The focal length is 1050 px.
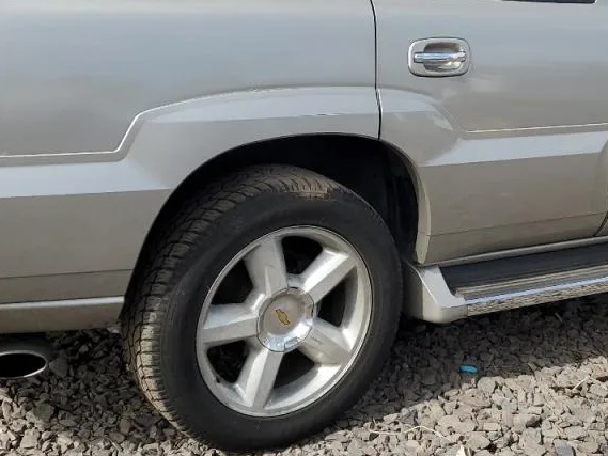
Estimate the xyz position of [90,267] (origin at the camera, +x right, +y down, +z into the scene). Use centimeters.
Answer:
(-54, 10, 277)

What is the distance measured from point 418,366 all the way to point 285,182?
3.67 ft

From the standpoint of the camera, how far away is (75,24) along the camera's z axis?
2575 mm

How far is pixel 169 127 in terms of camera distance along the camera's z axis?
2.70 metres

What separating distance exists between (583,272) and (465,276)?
47 cm

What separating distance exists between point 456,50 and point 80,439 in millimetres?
1595

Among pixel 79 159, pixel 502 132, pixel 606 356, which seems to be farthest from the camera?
pixel 606 356

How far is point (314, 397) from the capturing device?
3.21 meters

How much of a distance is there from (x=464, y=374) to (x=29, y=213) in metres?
1.73

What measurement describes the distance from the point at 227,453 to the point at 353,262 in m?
0.67

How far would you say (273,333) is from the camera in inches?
123

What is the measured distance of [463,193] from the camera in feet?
10.6

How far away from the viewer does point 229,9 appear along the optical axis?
2.76 metres

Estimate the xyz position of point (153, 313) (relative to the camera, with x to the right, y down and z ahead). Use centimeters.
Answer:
(-40, 22, 288)

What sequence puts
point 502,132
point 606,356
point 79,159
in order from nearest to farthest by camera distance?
point 79,159 → point 502,132 → point 606,356

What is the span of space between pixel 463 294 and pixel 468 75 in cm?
71

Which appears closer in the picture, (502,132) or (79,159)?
(79,159)

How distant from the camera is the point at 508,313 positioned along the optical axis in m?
4.21

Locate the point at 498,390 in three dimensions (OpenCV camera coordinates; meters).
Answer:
(0.66, 0.55, 3.62)

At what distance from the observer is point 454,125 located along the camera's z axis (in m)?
3.12

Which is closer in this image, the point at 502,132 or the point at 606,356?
the point at 502,132

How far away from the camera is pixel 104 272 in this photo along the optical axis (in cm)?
280
